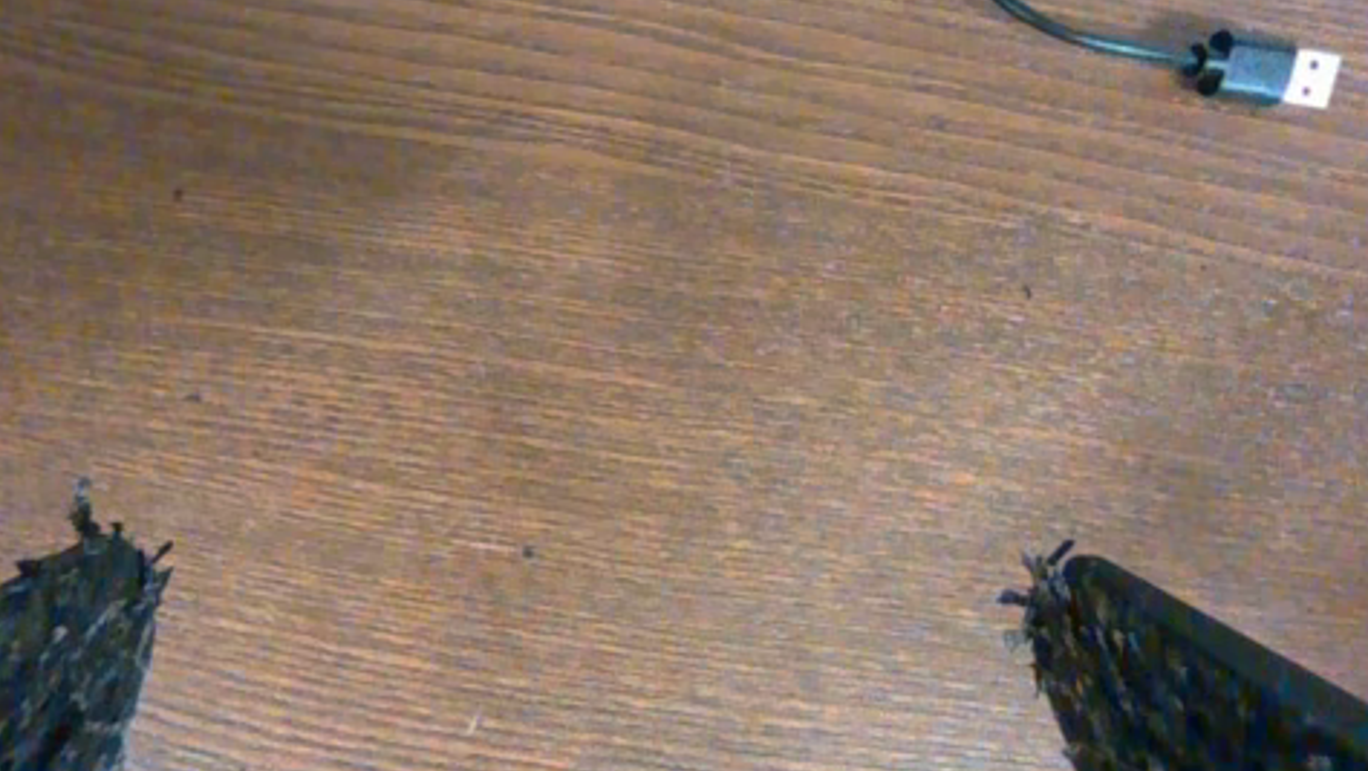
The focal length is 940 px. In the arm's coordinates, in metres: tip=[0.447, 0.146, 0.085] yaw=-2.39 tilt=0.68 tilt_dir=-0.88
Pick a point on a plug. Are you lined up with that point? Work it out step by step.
Plug: pixel (1259, 73)
Going straight down, the gripper lands at: (588, 539)
Offset right in the picture ~ 0.149 m
Offset up in the picture ~ 0.101 m
Picture right, in the arm's axes = (cos(yaw), sin(yaw)) = (cos(-2.39), sin(-2.39)) = (-0.731, -0.683)
Picture up, in the arm's axes = (-sin(yaw), cos(yaw)) = (0.683, -0.731)
Move = offset right * picture right + offset up * picture up = 0.149 * (-0.731, -0.683) + 0.101 * (0.683, -0.731) = (-0.040, -0.176) m
Target = tip + move = (0.447, 0.146) + (-0.040, -0.176) = (0.407, -0.030) m
Distance to move = sqrt((-0.040)**2 + (-0.176)**2) = 0.180 m
Lined up (within 0.02 m)? 0.180 >= 0.02, so no
